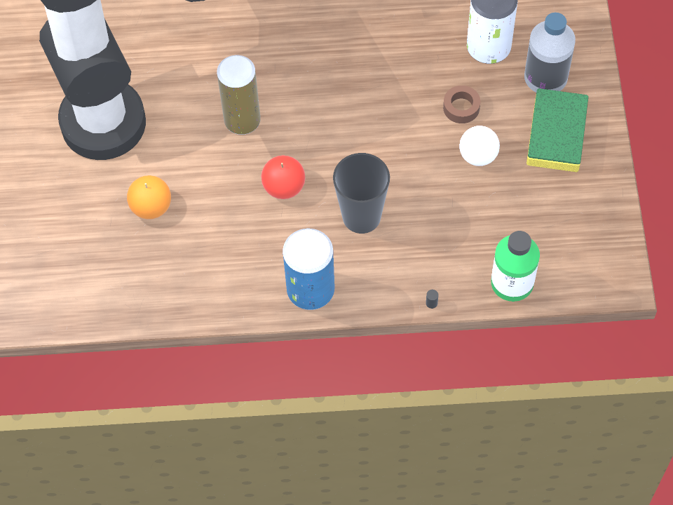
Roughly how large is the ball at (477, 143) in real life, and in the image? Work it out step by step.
True span ≈ 5.5 cm
Opposite edges: (465, 131), (493, 159)
Apparent span = sqrt((493 - 465)^2 + (159 - 131)^2) = 40 px
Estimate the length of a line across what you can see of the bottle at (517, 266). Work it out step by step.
True span ≈ 5.7 cm
Opposite edges: (493, 262), (536, 269)
Apparent span = sqrt((536 - 493)^2 + (269 - 262)^2) = 44 px
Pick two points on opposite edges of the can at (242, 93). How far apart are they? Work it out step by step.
True span ≈ 5.2 cm
Opposite edges: (220, 97), (257, 92)
Apparent span = sqrt((257 - 220)^2 + (97 - 92)^2) = 37 px
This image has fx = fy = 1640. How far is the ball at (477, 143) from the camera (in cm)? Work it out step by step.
Depth = focal length * true span / apparent span = 1640 * 5.5 / 40 = 225.5 cm
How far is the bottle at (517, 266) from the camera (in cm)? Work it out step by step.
Depth = focal length * true span / apparent span = 1640 * 5.7 / 44 = 212.5 cm
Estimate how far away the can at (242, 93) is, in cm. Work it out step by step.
Depth = focal length * true span / apparent span = 1640 * 5.2 / 37 = 230.5 cm
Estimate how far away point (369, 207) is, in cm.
220.8
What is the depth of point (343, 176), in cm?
224.3
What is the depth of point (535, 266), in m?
2.17
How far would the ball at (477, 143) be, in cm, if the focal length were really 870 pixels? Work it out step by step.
Depth = focal length * true span / apparent span = 870 * 5.5 / 40 = 119.6 cm
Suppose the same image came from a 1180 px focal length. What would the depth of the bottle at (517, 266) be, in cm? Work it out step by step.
Depth = focal length * true span / apparent span = 1180 * 5.7 / 44 = 152.9 cm
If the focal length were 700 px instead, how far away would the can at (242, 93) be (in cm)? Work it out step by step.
Depth = focal length * true span / apparent span = 700 * 5.2 / 37 = 98.4 cm
